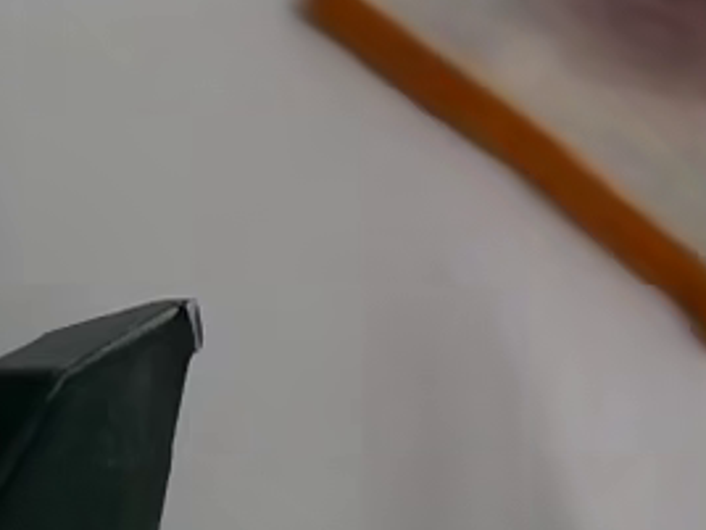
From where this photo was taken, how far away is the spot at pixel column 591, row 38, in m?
0.223 metres

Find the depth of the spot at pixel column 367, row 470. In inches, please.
6.1 inches

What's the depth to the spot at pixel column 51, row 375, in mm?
78 millimetres

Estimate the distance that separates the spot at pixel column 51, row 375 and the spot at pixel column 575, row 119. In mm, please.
145 millimetres

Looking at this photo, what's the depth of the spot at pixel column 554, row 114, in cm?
20.1 centimetres

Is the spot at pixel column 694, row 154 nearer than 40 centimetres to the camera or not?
Yes

